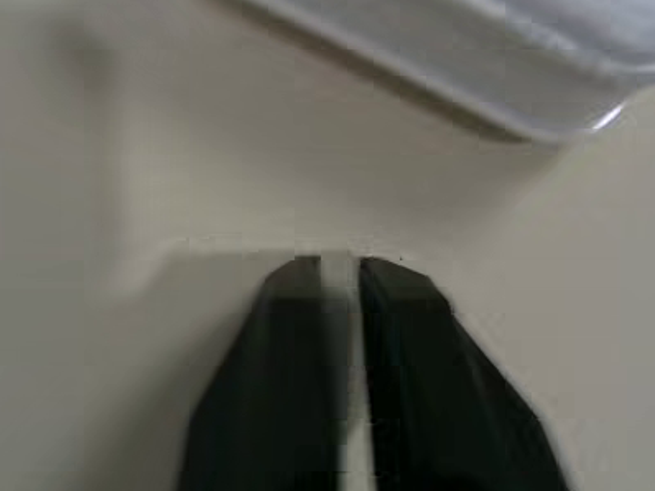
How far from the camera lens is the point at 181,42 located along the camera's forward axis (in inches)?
4.03

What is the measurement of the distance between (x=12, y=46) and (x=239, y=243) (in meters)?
0.046

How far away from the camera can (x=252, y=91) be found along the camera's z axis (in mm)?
104

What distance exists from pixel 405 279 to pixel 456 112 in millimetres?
44

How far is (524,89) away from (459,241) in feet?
0.089

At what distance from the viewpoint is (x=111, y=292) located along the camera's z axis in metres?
0.093

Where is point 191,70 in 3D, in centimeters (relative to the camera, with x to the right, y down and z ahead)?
(-2.2, -2.8, 10.2)

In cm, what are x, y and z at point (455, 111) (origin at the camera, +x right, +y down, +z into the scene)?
(2.3, -2.4, 11.6)

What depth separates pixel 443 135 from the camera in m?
0.115

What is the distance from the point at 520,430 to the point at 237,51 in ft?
0.234

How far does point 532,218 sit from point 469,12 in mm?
44

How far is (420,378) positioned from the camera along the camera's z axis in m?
0.068

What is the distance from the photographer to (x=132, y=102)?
99 millimetres

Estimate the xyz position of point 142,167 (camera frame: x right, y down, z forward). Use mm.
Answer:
(-28, -12, 98)

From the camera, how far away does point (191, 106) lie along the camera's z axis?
10.1cm

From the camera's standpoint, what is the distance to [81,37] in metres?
0.098

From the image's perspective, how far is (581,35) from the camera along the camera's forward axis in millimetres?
87
